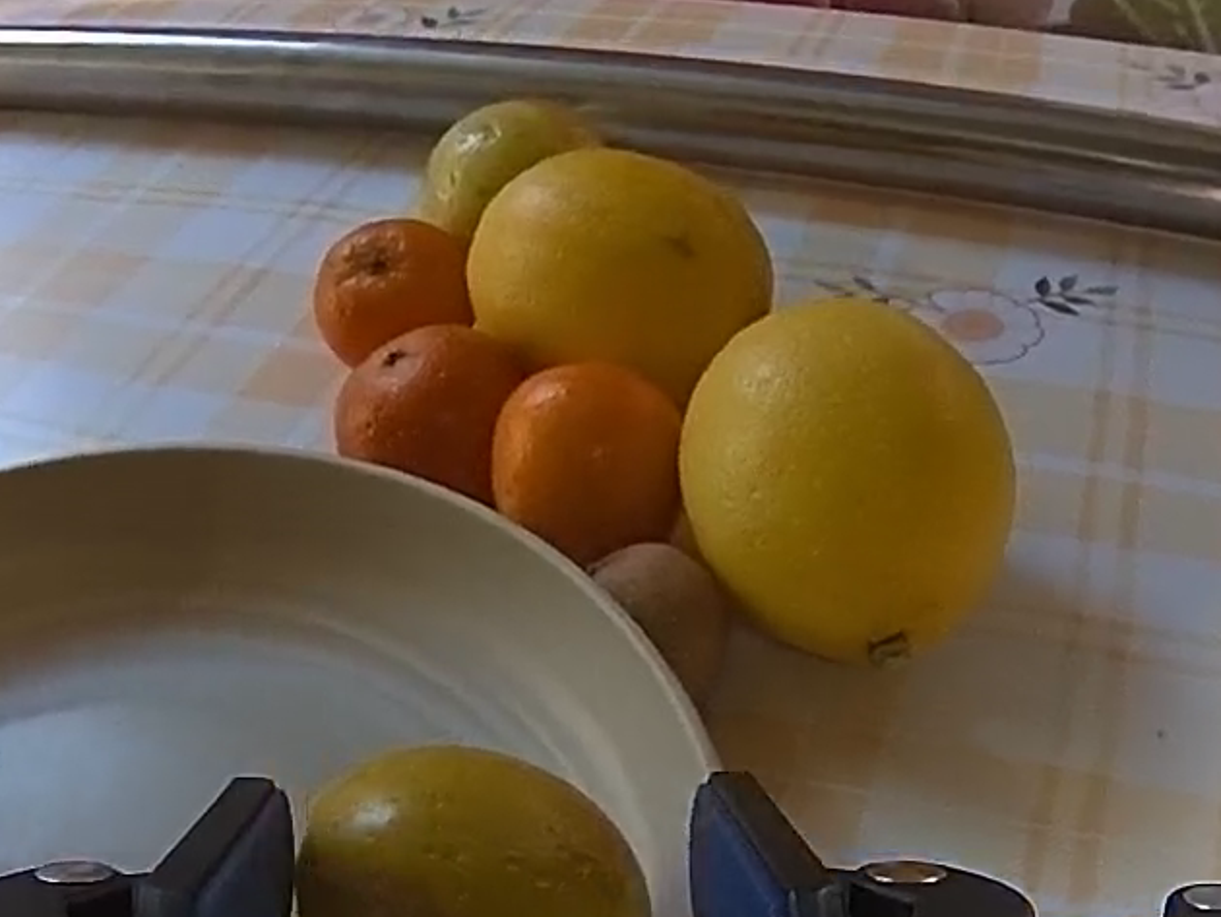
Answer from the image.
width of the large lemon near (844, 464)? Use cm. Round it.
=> 5 centimeters
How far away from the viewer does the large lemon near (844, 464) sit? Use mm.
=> 212 millimeters
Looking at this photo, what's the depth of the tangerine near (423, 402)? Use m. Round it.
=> 0.26 meters
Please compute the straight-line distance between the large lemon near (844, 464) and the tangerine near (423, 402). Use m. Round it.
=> 0.08 meters
